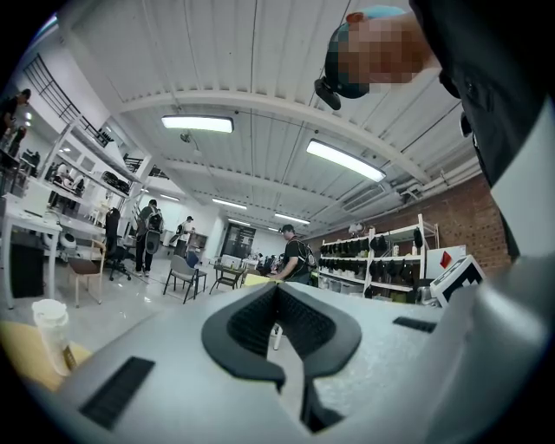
**What is the distance between the camera and pixel 275,236 (m)?**
4.83

**If I drew a straight line from pixel 315,158 to pixel 232,209, how long would it be (m)?**
3.32

**Pixel 349,177 or pixel 355,131: which one is farther away from the camera?**
pixel 349,177

**In this picture, how far from the camera is pixel 343,220 (m)?**
4.17

